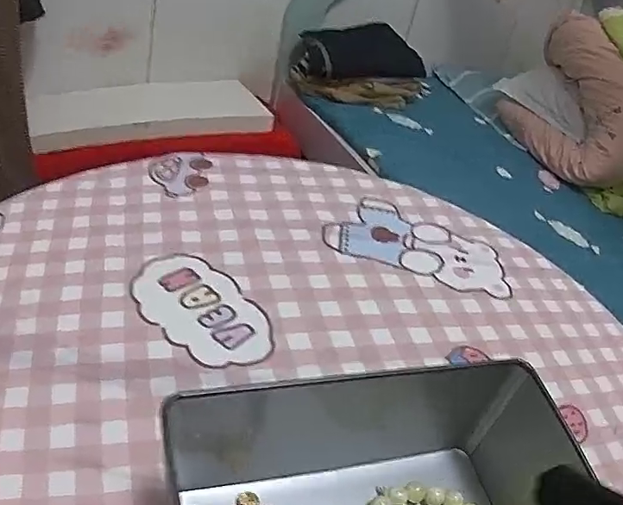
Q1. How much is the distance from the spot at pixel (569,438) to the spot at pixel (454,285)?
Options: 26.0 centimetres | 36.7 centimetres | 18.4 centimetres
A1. 18.4 centimetres

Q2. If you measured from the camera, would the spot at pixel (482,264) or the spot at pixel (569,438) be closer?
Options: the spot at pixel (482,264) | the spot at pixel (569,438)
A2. the spot at pixel (569,438)

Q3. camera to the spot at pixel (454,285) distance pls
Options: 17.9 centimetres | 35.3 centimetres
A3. 35.3 centimetres

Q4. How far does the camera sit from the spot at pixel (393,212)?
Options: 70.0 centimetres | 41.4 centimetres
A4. 41.4 centimetres

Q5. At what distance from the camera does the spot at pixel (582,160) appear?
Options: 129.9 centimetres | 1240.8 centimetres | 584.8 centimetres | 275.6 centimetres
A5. 129.9 centimetres

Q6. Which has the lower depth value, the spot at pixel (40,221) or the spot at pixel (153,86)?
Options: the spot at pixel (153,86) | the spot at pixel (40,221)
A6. the spot at pixel (40,221)

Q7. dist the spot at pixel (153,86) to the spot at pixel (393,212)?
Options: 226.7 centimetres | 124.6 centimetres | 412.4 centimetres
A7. 124.6 centimetres

